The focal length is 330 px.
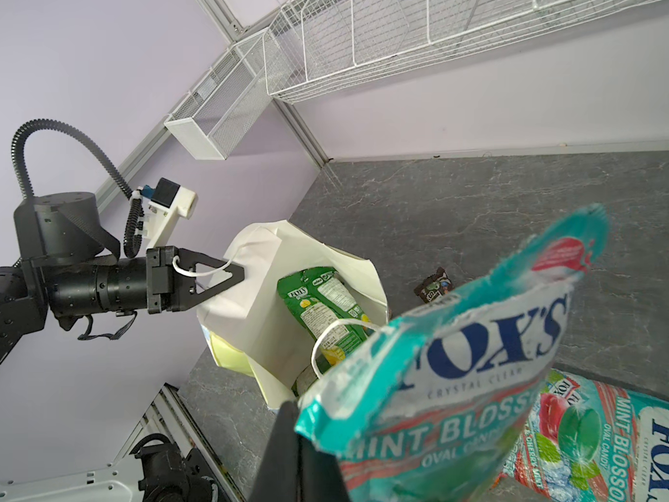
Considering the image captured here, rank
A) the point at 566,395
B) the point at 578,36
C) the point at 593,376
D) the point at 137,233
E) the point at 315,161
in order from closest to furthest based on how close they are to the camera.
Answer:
1. the point at 137,233
2. the point at 566,395
3. the point at 593,376
4. the point at 578,36
5. the point at 315,161

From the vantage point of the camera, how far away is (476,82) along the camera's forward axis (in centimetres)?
60.0

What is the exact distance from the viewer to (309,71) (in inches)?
29.82

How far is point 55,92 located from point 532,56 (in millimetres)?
821

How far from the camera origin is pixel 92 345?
2.126 feet

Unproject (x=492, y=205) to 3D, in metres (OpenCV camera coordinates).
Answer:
(0.268, -0.076, 0.604)

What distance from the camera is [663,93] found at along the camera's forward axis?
1.565 feet

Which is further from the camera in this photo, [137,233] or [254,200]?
[254,200]

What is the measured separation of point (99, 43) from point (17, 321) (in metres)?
0.56

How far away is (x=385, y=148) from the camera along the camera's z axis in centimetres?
85.3

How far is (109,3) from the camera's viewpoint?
0.58 metres

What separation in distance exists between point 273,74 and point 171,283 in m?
0.51

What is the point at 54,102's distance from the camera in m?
0.54

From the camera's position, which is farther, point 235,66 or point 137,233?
point 235,66

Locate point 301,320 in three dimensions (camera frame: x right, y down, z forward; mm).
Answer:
(-43, 76, 393)

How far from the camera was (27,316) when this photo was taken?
0.927ft

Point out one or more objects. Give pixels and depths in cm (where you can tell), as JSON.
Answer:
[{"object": "green pouch", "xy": [319, 306], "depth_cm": 38.3}, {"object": "small brown pack", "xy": [436, 287]}]

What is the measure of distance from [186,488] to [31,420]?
1.297 feet
